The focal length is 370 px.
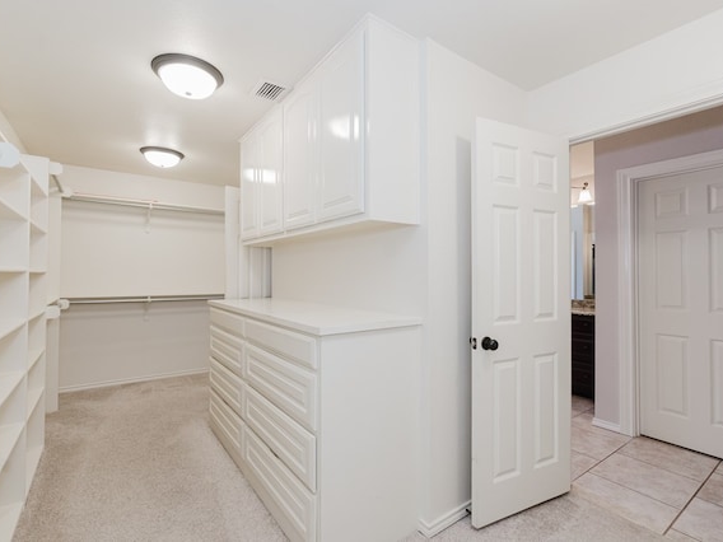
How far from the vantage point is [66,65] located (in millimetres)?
2122

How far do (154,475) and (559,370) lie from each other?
254 cm

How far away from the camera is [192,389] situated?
412 cm

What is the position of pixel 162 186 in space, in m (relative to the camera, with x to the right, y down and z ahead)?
(-2.46, -1.05, 4.59)

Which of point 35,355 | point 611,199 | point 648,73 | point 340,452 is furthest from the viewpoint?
point 611,199

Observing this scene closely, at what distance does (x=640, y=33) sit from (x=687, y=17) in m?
0.17

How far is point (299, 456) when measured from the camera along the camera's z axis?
168cm

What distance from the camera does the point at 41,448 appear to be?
2590mm

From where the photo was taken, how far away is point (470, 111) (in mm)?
2079

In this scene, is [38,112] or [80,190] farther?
[80,190]

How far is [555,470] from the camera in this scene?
2109 mm

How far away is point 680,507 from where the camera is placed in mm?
2065

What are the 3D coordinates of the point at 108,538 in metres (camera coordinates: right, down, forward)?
(-1.21, 1.28, 1.77)

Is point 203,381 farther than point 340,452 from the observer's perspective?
Yes

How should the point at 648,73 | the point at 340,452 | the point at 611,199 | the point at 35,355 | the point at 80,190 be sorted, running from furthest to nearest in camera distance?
1. the point at 80,190
2. the point at 611,199
3. the point at 35,355
4. the point at 648,73
5. the point at 340,452

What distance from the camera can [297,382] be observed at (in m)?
1.70

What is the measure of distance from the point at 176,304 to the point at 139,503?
298 centimetres

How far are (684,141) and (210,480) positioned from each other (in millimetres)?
3976

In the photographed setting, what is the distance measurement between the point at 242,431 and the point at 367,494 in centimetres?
99

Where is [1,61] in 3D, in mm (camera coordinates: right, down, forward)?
(-2021, -1176, 2069)

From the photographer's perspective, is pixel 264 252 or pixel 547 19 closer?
pixel 547 19

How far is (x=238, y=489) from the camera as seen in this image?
7.18 feet

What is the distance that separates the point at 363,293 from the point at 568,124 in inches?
61.9
